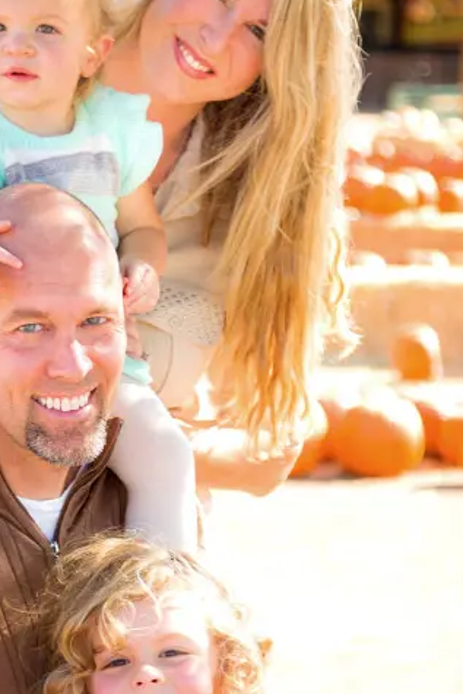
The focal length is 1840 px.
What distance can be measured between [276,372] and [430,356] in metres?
7.45

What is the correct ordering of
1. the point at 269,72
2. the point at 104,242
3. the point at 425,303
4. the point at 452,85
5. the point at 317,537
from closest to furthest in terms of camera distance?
1. the point at 104,242
2. the point at 269,72
3. the point at 317,537
4. the point at 425,303
5. the point at 452,85

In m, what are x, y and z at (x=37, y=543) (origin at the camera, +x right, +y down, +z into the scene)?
(-0.31, 0.31, 2.88)

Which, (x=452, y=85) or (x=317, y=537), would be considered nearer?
(x=317, y=537)

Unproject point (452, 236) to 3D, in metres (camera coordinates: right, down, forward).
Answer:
(1.73, -0.86, 14.61)

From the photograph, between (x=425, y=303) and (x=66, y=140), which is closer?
(x=66, y=140)

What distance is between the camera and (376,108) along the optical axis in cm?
4253

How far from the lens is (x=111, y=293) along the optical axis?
2.85 metres

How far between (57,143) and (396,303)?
9069 mm

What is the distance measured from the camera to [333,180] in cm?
365

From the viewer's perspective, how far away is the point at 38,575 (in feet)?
9.37

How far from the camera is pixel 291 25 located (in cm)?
347

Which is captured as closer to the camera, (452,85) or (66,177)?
(66,177)

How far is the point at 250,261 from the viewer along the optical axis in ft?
12.0

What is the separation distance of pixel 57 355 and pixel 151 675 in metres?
0.50

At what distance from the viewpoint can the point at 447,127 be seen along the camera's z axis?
26.5m

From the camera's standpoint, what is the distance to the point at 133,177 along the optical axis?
3.34 meters

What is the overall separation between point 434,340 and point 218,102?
24.8ft

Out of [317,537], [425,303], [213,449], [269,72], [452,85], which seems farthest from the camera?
[452,85]

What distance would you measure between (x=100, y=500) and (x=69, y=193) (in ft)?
1.72

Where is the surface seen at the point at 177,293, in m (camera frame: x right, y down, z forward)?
(-0.11, -0.11, 3.73)

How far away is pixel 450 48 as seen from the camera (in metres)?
43.8

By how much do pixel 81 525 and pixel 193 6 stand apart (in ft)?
3.57
